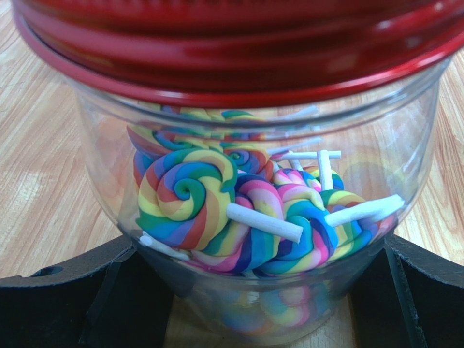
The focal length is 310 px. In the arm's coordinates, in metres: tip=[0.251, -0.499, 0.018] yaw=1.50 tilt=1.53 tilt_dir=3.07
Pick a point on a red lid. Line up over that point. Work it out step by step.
Red lid: at (210, 53)
Spot straight below the gripper: (263, 223)
Error right in the picture ≈ -0.010 m
Error up in the picture ≈ -0.019 m (measured parallel to the ground, though from here the point appears above the landing spot)
Picture right, in the arm's axes = (cos(yaw), sin(yaw)) = (cos(1.50), sin(1.50)) = (0.071, 0.997)
Picture up, in the arm's axes = (-sin(yaw), cos(yaw)) = (-0.997, 0.071)
Move = error right × picture right + error up × picture up = -0.010 × (0.071, 0.997) + (-0.019) × (-0.997, 0.071) = (0.018, -0.011) m
New position = tip + move = (0.251, -0.499) + (0.018, -0.011) = (0.269, -0.510) m
Length of the move = √(0.018² + (-0.011)²) = 0.021 m
Lined up before the move (within 0.02 m)? 0.021 ≥ 0.02, so no
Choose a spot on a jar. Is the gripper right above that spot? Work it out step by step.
Jar: at (186, 162)
Spot straight below the gripper: (263, 223)
Error right in the picture ≈ -0.018 m
Error up in the picture ≈ -0.027 m (measured parallel to the ground, though from here the point appears above the landing spot)
Picture right, in the arm's axes = (cos(yaw), sin(yaw)) = (cos(1.50), sin(1.50)) = (0.071, 0.997)
Picture up, in the arm's axes = (-sin(yaw), cos(yaw)) = (-0.997, 0.071)
Move = error right × picture right + error up × picture up = -0.018 × (0.071, 0.997) + (-0.027) × (-0.997, 0.071) = (0.026, -0.020) m
New position = tip + move = (0.251, -0.499) + (0.026, -0.020) = (0.277, -0.519) m
Length of the move = √(0.026² + (-0.020)²) = 0.033 m
Lined up (within 0.02 m)? 0.033 ≥ 0.02, so no
